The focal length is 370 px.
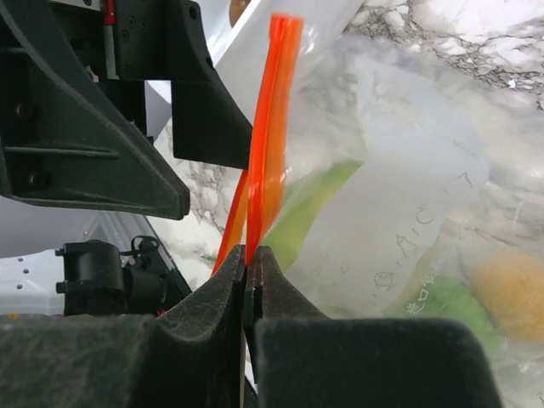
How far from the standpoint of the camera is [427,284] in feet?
1.065

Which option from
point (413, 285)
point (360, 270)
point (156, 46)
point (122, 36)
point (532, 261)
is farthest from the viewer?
point (360, 270)

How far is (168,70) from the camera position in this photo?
0.770 feet

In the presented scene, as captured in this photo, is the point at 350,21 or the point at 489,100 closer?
the point at 489,100

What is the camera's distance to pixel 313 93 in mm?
471

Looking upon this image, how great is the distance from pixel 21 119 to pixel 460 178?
0.331m

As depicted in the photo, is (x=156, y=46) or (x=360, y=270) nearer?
(x=156, y=46)

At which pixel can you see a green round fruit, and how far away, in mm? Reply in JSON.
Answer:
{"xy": [450, 306], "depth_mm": 310}

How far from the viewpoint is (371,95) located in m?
0.418

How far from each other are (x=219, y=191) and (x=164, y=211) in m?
0.378

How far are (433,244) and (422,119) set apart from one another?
129mm

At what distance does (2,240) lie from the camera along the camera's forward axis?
2.158 feet

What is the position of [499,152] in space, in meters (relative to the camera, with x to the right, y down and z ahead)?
(0.199, -0.045, 0.322)

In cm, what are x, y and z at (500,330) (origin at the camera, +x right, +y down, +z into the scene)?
(17.8, 9.8, 28.5)

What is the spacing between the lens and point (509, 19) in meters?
0.350

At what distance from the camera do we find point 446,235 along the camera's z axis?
0.328 m

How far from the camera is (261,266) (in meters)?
0.115

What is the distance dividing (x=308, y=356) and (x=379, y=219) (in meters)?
0.351
